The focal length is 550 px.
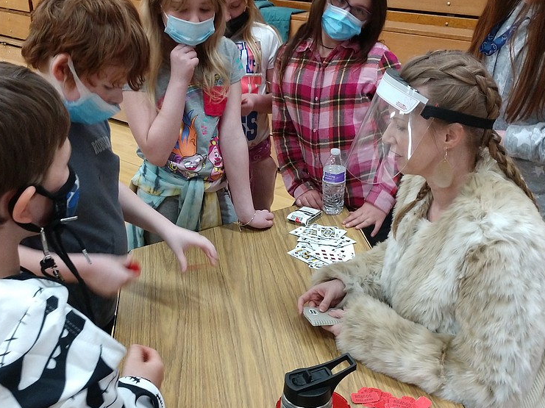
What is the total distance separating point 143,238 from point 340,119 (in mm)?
914

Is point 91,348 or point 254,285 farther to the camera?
point 254,285

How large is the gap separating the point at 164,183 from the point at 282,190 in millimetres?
2333

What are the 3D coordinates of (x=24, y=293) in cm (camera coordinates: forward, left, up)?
(73, 33, -12)

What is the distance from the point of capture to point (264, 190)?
112 inches

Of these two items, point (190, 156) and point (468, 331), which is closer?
point (468, 331)

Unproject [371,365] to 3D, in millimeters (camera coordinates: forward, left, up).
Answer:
(1290, -232, -383)

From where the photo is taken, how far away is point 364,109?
2.22 m

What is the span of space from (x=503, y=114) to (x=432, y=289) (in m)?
0.89

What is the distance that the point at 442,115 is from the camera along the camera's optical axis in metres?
1.42

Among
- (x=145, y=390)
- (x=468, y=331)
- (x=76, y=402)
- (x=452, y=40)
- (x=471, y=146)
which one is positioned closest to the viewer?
(x=76, y=402)

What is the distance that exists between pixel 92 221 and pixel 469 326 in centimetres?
100

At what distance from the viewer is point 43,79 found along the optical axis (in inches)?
32.9

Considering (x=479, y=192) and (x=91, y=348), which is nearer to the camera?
(x=91, y=348)

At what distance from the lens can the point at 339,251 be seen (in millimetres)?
1853

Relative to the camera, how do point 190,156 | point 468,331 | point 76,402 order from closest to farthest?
point 76,402 → point 468,331 → point 190,156

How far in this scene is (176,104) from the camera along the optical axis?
74.3 inches

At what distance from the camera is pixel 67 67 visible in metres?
1.40

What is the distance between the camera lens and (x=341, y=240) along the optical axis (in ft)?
6.33

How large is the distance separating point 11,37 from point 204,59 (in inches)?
255

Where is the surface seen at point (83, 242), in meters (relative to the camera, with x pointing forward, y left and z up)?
(1.50, 0.52, -0.11)

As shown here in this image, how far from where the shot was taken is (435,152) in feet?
4.79

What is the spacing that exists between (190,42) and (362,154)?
28.1 inches
